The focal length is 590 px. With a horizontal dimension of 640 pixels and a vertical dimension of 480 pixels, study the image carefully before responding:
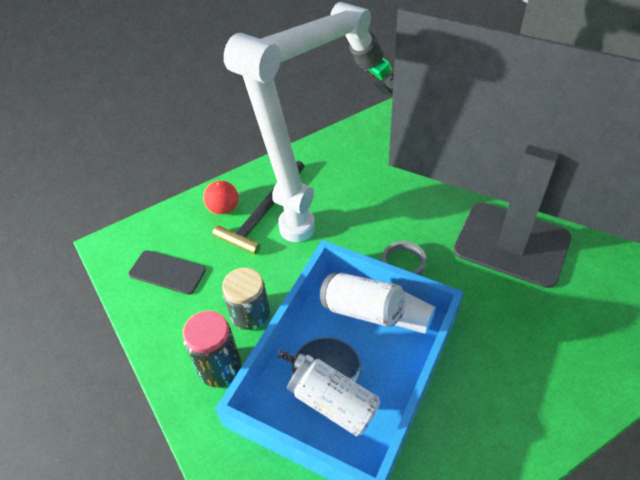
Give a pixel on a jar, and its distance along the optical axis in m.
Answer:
[363,298], 1.047 m

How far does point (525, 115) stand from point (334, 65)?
6.727 feet

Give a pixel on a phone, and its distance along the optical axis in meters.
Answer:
[167,272], 1.265 meters

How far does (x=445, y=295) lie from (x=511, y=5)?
2626 mm

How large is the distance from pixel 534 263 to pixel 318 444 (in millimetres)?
581

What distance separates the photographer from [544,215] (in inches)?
52.25

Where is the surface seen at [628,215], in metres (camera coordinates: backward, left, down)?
(-1.081, -0.562, -0.045)

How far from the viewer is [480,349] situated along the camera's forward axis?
3.698 feet

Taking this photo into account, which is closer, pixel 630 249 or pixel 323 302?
pixel 323 302

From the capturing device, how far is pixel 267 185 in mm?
1425

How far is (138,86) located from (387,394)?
2343 millimetres

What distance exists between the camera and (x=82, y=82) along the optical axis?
295.9 centimetres

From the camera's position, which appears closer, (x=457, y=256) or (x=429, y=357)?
(x=429, y=357)

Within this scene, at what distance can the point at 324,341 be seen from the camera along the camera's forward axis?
3.634 ft

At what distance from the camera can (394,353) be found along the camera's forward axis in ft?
3.697

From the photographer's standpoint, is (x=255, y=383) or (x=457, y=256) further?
(x=457, y=256)

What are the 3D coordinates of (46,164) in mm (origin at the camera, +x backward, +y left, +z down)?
(-2593, 1194, -330)

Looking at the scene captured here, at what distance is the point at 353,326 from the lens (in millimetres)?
1168

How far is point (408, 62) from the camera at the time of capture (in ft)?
3.483
